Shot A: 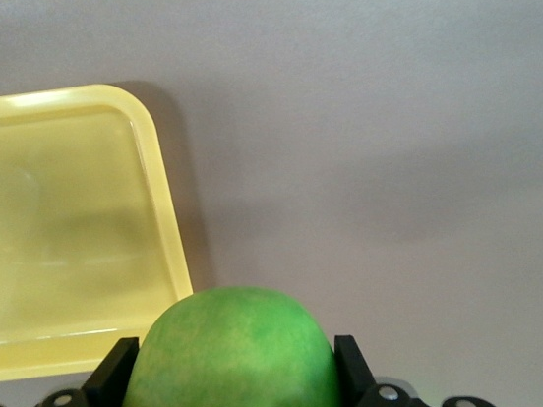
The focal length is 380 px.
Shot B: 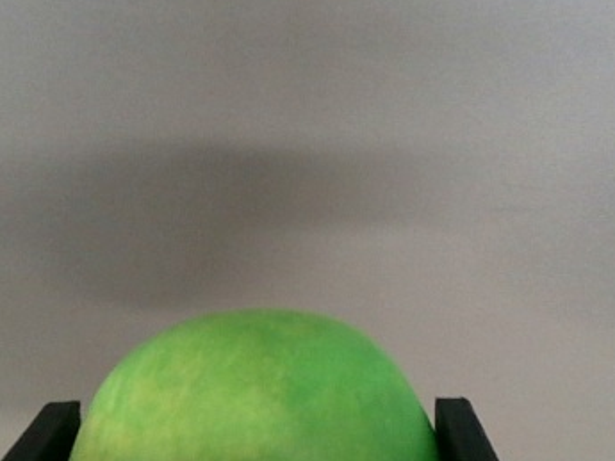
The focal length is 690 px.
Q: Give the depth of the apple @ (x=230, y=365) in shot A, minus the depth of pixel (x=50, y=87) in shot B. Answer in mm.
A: -169 mm
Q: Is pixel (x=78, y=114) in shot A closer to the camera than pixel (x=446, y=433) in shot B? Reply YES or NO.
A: NO
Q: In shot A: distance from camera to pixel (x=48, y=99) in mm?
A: 266 mm
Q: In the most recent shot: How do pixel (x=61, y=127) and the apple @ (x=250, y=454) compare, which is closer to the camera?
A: the apple @ (x=250, y=454)
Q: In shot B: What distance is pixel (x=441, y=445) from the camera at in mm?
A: 146 mm
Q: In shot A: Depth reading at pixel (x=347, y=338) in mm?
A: 147 mm
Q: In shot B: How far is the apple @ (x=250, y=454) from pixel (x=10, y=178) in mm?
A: 229 mm
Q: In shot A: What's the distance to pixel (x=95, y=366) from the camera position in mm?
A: 366 mm
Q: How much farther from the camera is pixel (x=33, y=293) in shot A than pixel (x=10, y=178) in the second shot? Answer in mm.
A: 57 mm
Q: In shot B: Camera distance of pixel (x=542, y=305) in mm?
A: 309 mm
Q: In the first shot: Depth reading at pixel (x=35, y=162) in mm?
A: 308 mm
